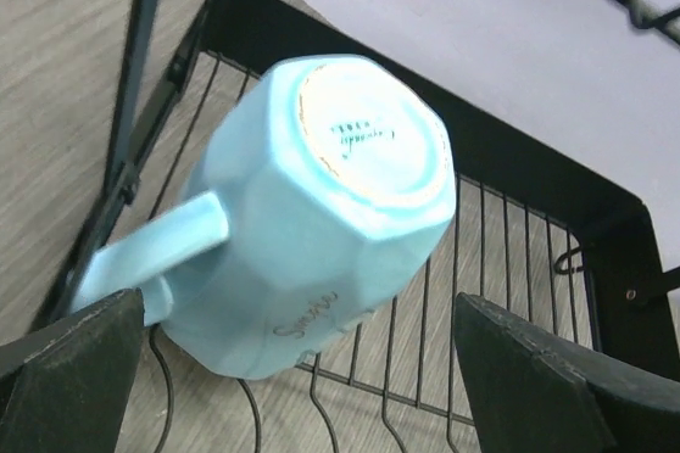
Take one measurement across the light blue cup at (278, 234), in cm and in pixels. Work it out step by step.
Real size ≈ 6.6 cm
Edges: (200, 161), (365, 316)
Size in the image = √((365 − 200)² + (316 − 161)²) = 226 px
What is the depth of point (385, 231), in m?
0.131
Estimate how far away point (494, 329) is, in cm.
11.9
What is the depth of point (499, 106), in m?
0.403
